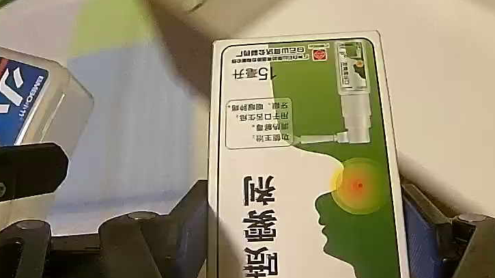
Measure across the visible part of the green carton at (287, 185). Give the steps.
Real size ≈ 4.6 cm
Opposite edges: (209, 188), (399, 183)
Apparent size = √((399 − 209)² + (188 − 183)²) = 190 px
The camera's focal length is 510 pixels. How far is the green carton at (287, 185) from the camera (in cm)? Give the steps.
Depth = focal length × real size / apparent size = 510 × 4.6 / 190 = 12.3 cm
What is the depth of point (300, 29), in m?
0.473
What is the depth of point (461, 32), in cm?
44.5
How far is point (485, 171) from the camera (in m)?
0.352
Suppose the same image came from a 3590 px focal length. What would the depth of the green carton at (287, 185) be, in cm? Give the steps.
Depth = focal length × real size / apparent size = 3590 × 4.6 / 190 = 86.9 cm
